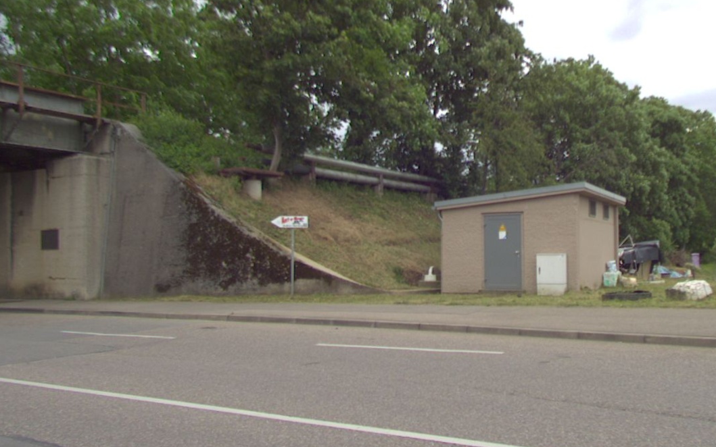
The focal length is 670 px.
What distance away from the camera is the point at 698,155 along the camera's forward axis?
221 feet

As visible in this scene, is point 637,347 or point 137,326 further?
point 137,326

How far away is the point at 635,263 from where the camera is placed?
111ft

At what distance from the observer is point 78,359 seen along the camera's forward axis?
10.7 m

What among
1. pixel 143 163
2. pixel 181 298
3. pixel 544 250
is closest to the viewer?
pixel 544 250

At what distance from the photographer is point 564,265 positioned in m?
18.3

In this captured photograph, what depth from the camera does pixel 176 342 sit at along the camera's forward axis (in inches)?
498

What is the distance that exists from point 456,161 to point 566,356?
27.3 m

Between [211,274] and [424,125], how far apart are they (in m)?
15.3

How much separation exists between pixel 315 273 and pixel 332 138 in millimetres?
6825

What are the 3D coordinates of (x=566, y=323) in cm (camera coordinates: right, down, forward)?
(359, 168, 1123)

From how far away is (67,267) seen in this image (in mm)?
21997

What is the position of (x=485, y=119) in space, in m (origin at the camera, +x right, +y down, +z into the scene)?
(6.74, -5.32, 35.24)

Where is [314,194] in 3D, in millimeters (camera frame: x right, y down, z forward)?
(-1681, -1135, 27073)

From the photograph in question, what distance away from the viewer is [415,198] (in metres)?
34.7

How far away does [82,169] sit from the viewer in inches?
860

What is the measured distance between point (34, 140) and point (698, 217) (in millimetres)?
63625

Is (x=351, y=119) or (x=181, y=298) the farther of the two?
(x=351, y=119)

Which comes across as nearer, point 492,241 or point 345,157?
point 492,241

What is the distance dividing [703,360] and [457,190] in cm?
2850

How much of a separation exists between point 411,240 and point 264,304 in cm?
947

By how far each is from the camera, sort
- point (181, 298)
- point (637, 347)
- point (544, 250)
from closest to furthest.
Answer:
point (637, 347) → point (544, 250) → point (181, 298)

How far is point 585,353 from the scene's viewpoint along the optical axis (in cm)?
884
